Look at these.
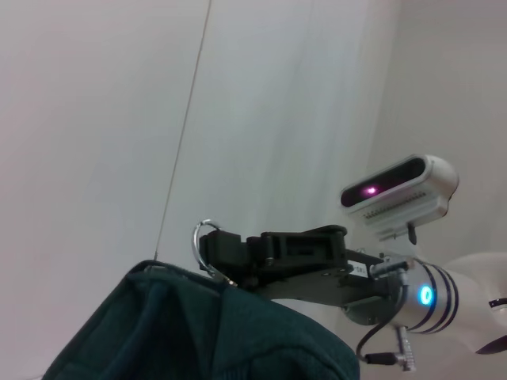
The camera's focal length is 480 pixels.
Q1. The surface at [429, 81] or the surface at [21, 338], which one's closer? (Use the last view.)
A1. the surface at [21, 338]

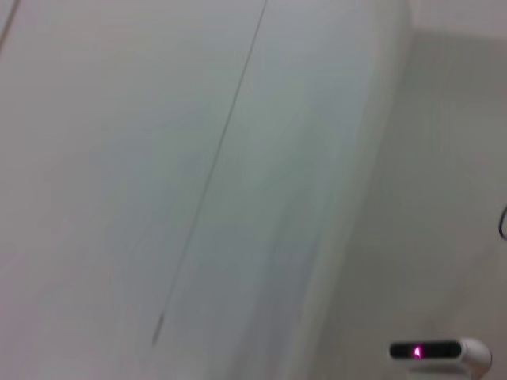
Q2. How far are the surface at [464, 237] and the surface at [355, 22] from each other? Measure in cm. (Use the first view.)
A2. 69 cm

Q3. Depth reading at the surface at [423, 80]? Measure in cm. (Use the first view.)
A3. 152 cm

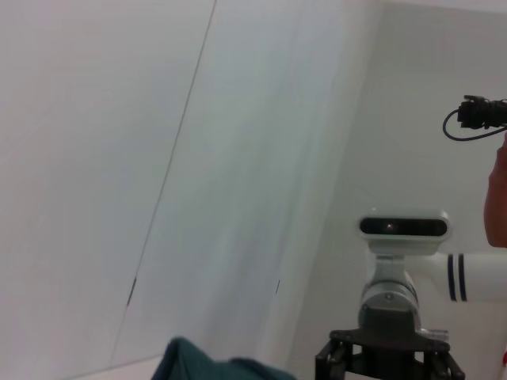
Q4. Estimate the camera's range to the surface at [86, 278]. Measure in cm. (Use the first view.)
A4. 55 cm

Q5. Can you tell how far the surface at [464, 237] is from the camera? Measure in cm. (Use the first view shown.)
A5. 141 cm

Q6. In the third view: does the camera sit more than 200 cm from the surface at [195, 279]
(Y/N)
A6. N

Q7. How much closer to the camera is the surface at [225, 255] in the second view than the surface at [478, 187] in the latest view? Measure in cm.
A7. 75 cm

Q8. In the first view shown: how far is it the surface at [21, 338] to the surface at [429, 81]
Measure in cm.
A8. 138 cm

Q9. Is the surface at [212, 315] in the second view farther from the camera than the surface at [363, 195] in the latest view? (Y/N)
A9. N

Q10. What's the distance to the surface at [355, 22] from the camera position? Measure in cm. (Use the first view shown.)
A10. 120 cm

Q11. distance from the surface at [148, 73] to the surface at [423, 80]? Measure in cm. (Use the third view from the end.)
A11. 117 cm

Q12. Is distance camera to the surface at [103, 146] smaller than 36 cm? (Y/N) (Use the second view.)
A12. N

